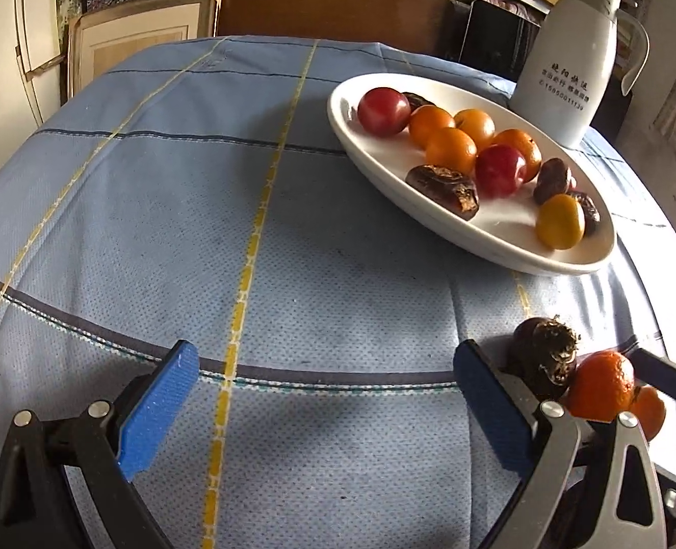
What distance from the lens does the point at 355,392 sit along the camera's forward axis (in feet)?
0.40

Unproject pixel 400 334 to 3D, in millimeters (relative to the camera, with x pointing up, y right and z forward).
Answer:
(-28, 29, 142)

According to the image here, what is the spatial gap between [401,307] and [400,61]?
1.520 ft

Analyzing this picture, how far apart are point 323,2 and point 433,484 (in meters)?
1.20

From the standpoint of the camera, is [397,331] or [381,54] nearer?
[397,331]

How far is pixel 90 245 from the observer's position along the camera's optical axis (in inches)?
5.45

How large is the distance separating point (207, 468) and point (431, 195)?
16.6 cm

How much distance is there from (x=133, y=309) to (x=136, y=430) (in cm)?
8.1

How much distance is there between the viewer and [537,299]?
0.17m

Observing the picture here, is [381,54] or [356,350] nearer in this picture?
[356,350]

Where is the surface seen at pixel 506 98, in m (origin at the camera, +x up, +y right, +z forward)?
(0.299, 0.297, 0.423)

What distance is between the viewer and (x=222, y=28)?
78.6cm

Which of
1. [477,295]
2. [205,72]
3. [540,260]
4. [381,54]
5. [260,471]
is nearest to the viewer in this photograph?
[260,471]

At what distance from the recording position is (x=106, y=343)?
11.2 cm

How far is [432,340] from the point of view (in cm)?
14.1

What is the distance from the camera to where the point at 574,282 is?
0.598ft

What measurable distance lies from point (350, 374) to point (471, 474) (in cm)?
7.1

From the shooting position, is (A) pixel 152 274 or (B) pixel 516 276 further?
(B) pixel 516 276

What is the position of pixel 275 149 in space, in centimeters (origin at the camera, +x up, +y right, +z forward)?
(9.1, -4.5, 21.2)

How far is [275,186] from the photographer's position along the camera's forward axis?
0.19m

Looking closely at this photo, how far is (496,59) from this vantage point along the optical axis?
2.769 ft

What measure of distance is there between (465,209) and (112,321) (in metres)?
0.19

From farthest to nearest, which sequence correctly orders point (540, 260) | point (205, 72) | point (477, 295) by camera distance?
point (205, 72)
point (477, 295)
point (540, 260)
